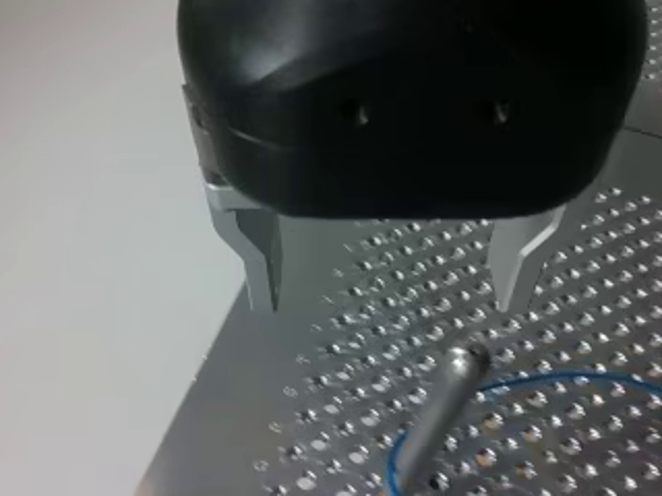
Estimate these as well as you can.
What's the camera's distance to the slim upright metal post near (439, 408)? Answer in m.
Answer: 0.18 meters
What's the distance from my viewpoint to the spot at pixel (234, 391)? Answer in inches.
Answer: 13 inches
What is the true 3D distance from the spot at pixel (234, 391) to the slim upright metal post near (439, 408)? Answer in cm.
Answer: 16 centimeters
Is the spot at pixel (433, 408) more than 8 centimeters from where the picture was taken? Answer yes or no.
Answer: yes
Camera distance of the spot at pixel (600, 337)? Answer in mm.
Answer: 358 millimeters
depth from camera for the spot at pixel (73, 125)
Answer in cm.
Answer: 43 centimeters
